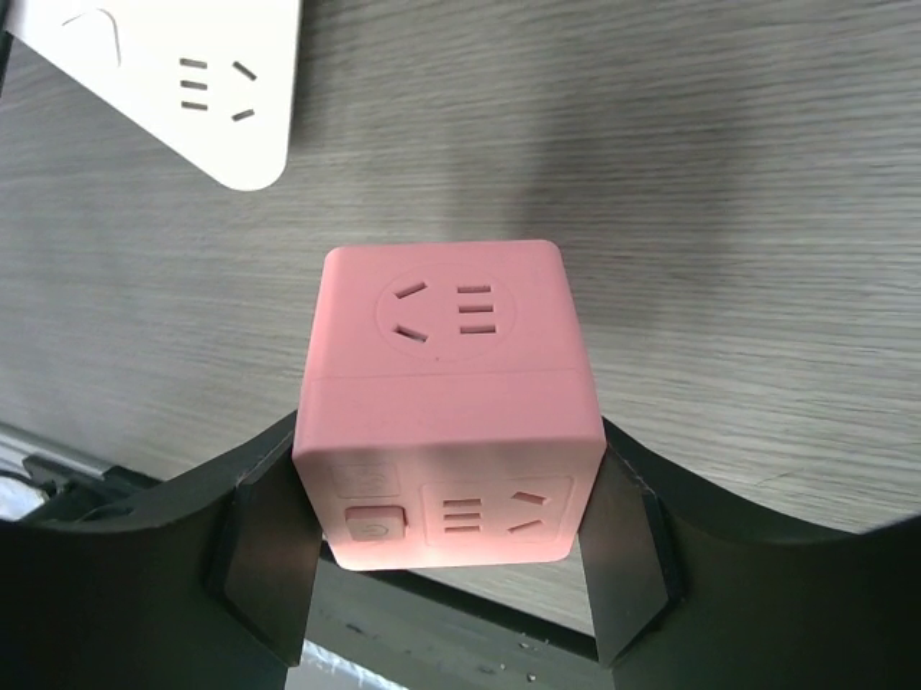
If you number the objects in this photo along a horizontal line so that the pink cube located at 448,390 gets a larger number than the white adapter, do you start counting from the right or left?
left
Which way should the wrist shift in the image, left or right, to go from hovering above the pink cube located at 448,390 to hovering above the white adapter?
left
